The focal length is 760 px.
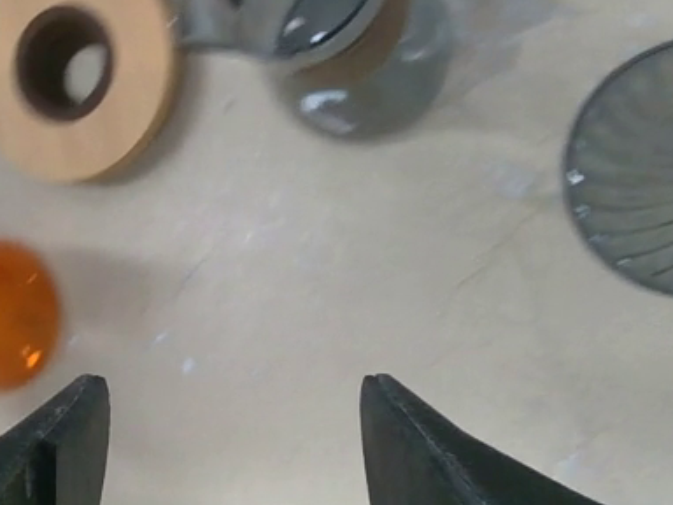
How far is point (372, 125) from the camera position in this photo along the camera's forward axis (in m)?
0.37

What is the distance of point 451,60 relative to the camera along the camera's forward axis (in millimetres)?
366

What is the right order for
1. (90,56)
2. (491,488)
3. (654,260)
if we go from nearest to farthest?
1. (491,488)
2. (654,260)
3. (90,56)

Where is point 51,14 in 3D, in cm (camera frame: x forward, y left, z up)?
(38.6, 14.7, 12.3)

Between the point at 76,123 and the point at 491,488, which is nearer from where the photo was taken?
the point at 491,488

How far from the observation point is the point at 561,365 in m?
0.35

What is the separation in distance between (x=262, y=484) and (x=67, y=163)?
194 mm

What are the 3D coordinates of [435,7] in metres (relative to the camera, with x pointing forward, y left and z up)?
(0.369, -0.044, 0.112)

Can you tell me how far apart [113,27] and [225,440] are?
21.8cm

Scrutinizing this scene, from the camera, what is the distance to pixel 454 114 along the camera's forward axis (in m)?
0.37

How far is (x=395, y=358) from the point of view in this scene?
0.37 metres

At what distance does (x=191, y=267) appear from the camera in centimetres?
39.4

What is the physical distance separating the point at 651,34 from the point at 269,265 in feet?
0.65

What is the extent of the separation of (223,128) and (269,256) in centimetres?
7.0

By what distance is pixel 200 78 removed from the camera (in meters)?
0.40

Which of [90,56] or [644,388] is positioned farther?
[90,56]

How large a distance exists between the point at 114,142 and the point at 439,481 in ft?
1.05

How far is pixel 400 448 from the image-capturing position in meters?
0.11

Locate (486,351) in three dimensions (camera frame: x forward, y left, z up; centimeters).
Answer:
(36.0, -6.8, -4.6)

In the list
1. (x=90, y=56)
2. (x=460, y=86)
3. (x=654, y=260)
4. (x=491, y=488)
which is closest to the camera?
(x=491, y=488)

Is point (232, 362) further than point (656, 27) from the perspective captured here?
Yes

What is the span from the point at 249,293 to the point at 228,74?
4.41 inches

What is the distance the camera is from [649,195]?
0.34m
